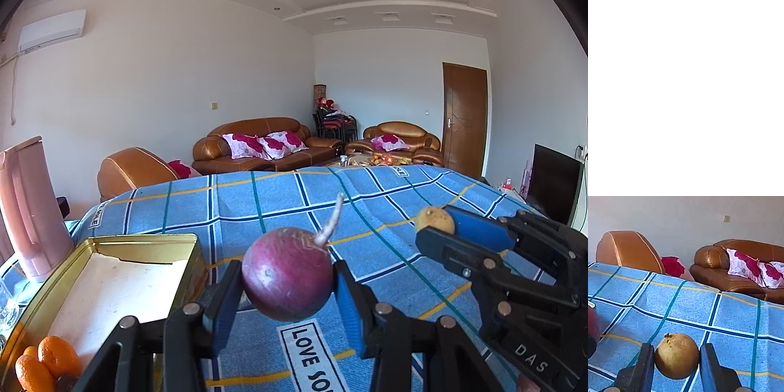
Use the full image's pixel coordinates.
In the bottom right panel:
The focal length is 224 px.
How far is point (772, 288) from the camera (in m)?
2.333
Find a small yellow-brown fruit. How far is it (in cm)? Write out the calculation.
Pixel: (677, 357)
Endpoints: (677, 332), (677, 379)
Size in pixels = 379 − 332 = 47 px
Physical size ≈ 2.5 cm
Depth = focal length × physical size / size in pixels = 224 × 2.5 / 47 = 11.9 cm
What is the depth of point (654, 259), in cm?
136.9
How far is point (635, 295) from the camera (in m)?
0.426
